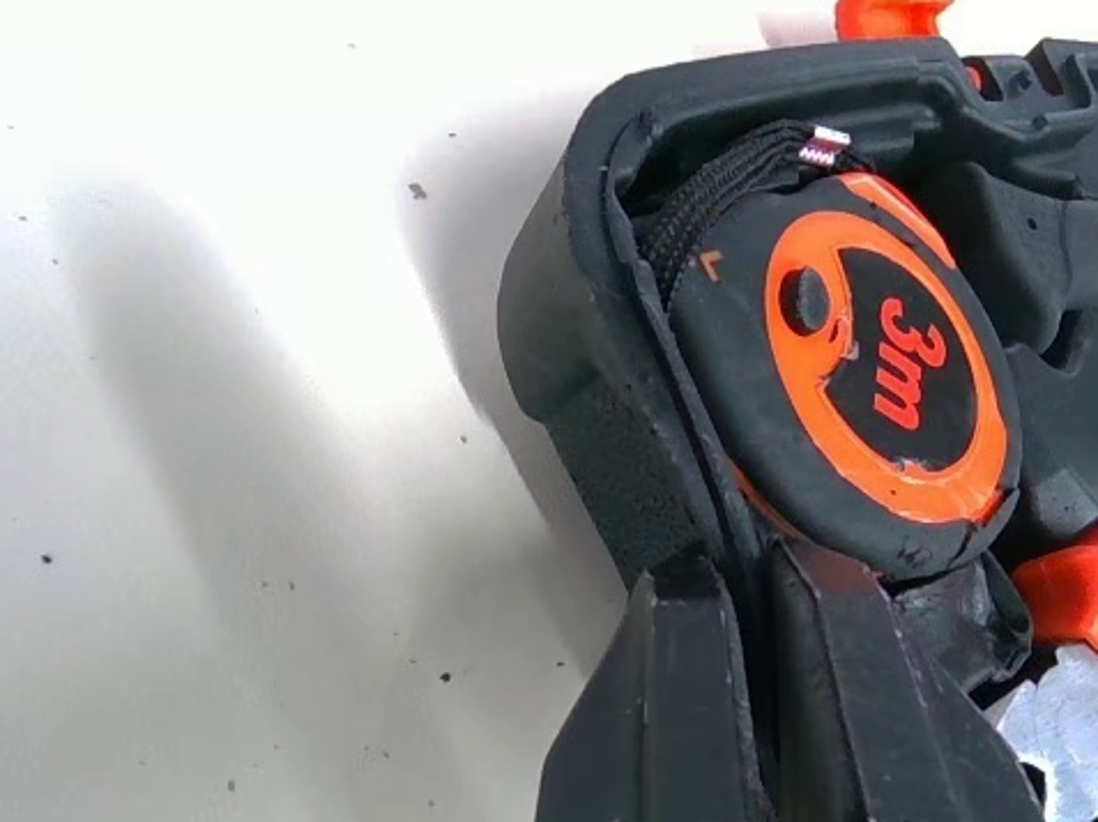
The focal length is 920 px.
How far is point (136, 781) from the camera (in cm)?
9.1
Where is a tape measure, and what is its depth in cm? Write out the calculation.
Position in the image: (841, 348)
Edge pixels: (771, 192), (941, 570)
Size in the image = √((941 − 771)² + (570 − 192)²) = 414 px
Actual size ≈ 5.2 cm
Depth = focal length × actual size / size in the image = 920 × 5.2 / 414 = 11.6 cm
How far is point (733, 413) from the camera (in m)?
0.100
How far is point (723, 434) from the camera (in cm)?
10.0
